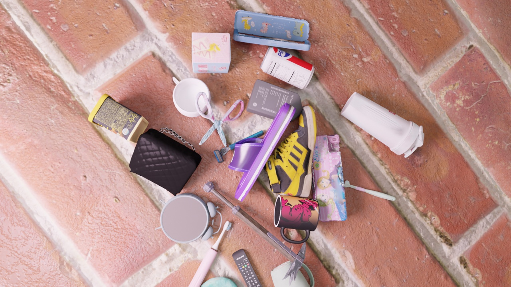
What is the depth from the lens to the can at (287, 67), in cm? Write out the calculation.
Edges: (264, 56), (311, 78)
Physical span across the view ≈ 13.8 cm
Span in pixels = √((311 − 264)² + (78 − 56)²) = 52 px
Focal length ≈ 370 px
Distance = focal length × physical span ÷ span in pixels = 370 × 13.8 ÷ 52 = 98.2 cm
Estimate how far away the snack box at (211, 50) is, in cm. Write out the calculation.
Edges: (210, 32), (210, 73)
Physical span across the view ≈ 10.4 cm
Span in pixels = 73 − 32 = 41 px
Distance = focal length × physical span ÷ span in pixels = 370 × 10.4 ÷ 41 = 93.9 cm
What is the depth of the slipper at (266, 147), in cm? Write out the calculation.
Edges: (290, 105), (237, 199)
Physical span across the view ≈ 26.9 cm
Span in pixels = √((290 − 237)² + (199 − 105)²) = 108 px
Distance = focal length × physical span ÷ span in pixels = 370 × 26.9 ÷ 108 = 92.2 cm
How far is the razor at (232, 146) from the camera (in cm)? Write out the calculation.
Edges: (214, 155), (263, 133)
Physical span across the view ≈ 14.2 cm
Span in pixels = √((263 − 214)² + (155 − 133)²) = 54 px
Distance = focal length × physical span ÷ span in pixels = 370 × 14.2 ÷ 54 = 97.3 cm
